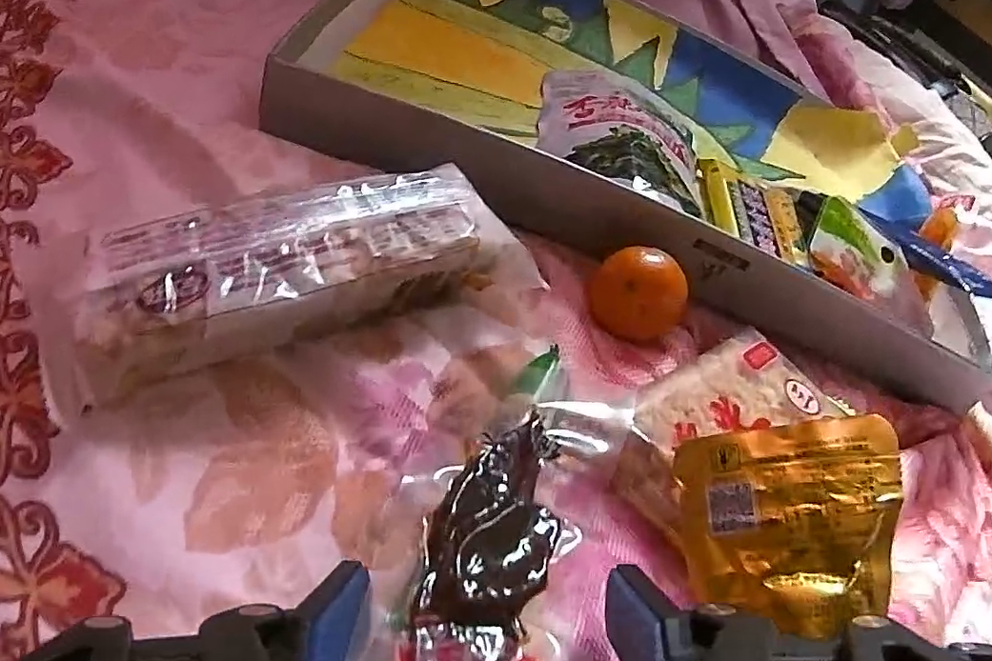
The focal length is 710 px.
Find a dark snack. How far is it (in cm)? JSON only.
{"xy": [486, 549], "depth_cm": 14.9}
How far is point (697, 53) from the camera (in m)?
0.417
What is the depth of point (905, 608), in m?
0.207
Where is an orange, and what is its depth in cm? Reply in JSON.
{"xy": [638, 293], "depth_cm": 23.8}
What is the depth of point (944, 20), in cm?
74.6
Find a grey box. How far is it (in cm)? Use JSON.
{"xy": [486, 149], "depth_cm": 23.8}
